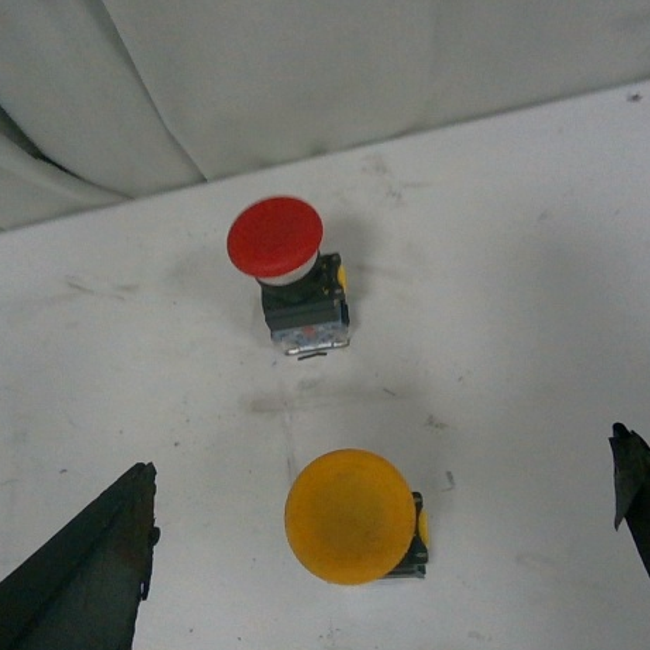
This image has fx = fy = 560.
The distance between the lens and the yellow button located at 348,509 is 16 cm.
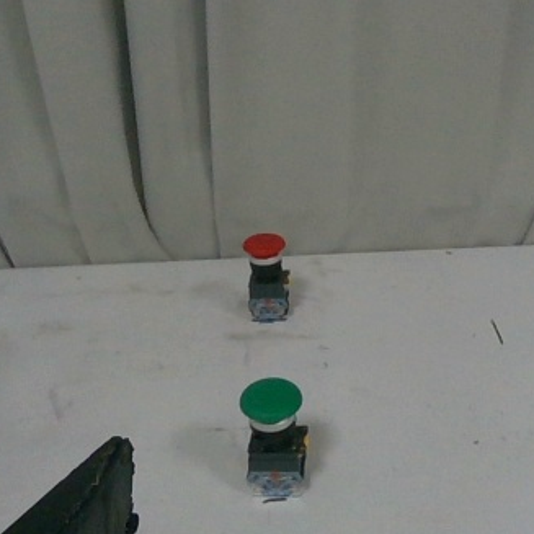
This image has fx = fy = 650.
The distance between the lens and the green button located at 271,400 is 39 cm.
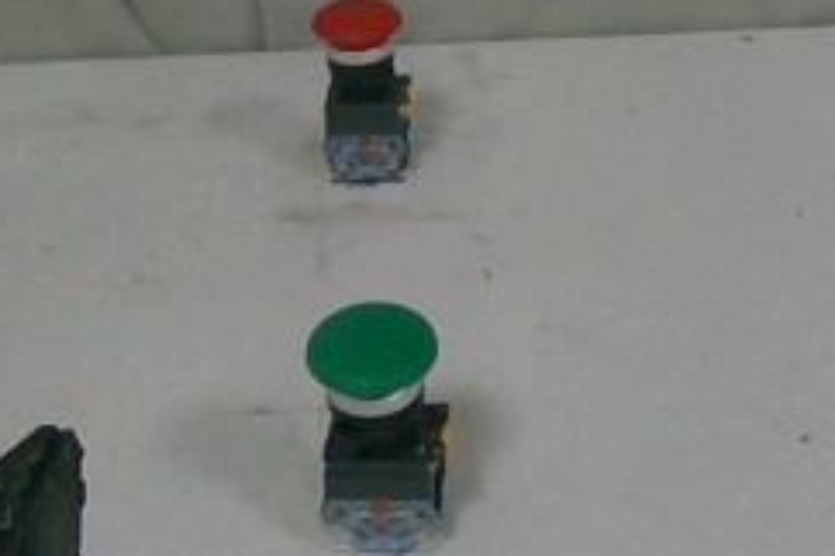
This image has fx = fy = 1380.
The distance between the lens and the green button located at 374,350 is 39 cm.
